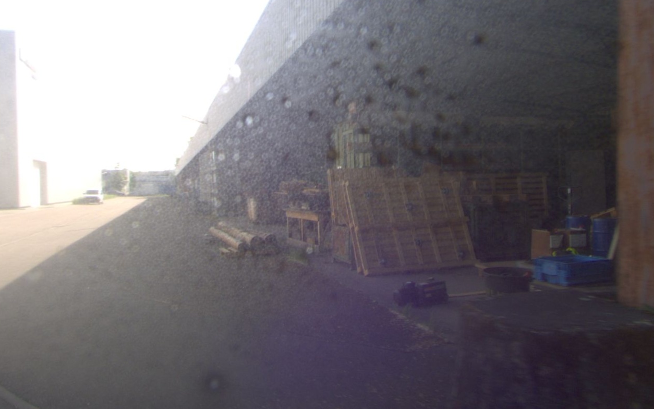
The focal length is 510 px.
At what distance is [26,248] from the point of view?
13623mm

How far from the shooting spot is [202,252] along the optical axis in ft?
37.4

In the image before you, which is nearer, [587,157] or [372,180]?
[372,180]

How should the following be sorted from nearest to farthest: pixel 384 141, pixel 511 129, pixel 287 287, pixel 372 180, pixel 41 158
pixel 287 287, pixel 372 180, pixel 384 141, pixel 511 129, pixel 41 158

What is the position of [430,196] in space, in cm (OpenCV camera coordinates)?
(174, -13, 882)

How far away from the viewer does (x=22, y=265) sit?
1038 centimetres

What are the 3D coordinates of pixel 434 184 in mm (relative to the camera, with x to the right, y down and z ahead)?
(1826, -329, 8931)

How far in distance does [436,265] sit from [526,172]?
5074 millimetres

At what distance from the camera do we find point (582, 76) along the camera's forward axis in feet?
55.8

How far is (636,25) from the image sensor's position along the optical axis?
2967 mm

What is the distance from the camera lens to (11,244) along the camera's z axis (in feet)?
49.6

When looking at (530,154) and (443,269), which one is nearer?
(443,269)

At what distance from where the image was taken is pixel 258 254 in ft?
35.1

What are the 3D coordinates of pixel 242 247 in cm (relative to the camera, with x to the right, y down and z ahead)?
(-173, 85, 1043)

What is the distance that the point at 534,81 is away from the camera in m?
18.0

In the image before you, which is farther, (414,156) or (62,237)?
(62,237)

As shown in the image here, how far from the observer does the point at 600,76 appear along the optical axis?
664 inches

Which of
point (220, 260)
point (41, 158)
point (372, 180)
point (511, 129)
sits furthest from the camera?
point (41, 158)

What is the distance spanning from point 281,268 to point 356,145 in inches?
123

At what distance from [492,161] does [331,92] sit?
1083cm

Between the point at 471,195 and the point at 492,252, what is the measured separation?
1.42 meters

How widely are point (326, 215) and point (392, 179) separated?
123 inches

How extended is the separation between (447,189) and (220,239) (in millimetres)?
7364
